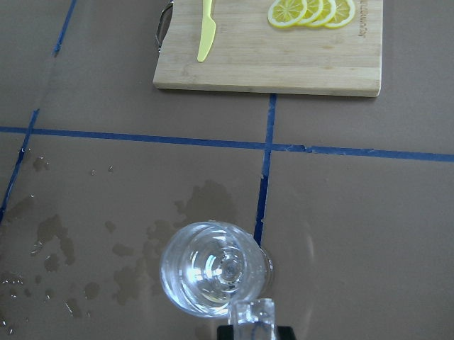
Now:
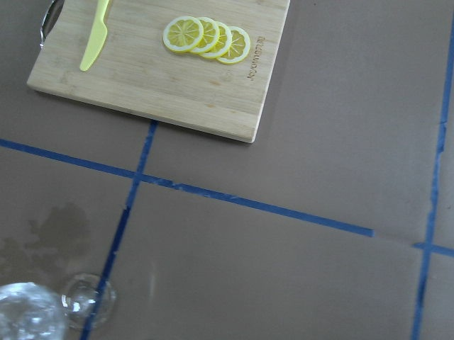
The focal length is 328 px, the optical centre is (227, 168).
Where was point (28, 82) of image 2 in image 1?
[154, 81]
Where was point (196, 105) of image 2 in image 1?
[314, 70]
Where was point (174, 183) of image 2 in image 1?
[305, 147]
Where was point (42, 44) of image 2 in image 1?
[160, 48]
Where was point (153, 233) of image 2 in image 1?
[295, 197]
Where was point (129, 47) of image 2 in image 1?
[238, 34]
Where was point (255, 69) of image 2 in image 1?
[365, 27]
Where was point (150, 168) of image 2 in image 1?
[279, 137]
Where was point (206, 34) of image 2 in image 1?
[309, 5]
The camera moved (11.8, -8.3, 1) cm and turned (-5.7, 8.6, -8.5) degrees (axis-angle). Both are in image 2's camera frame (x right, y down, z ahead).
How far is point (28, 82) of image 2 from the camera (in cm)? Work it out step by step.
Same point in image 1: (154, 81)
Lens distortion: small
With the camera's turn undone = (154, 81) rotated by (5.7, -8.6, 8.5) degrees = (114, 26)
Shift in x = 114 - 28 = 86 px
Pixels from centre = 114 - 227 = -113 px
Depth = (focal length * move right - pixels from centre * move ahead) / shift = (328 * 11.8 - (-113) * 1) / 86 = (3870.4 - (-113)) / 86 = 3983.4 / 86 = 46.3 cm
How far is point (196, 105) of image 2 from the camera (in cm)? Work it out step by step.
Same point in image 1: (314, 70)
Lens distortion: small
With the camera's turn undone = (314, 70) rotated by (5.7, -8.6, 8.5) degrees = (281, 48)
Shift in x = 281 - 196 = 85 px
Pixels from centre = 281 - 227 = 54 px
Depth = (focal length * move right - pixels from centre * move ahead) / shift = (328 * 11.8 - 54 * 1) / 85 = (3870.4 - 54) / 85 = 3816.4 / 85 = 44.9 cm
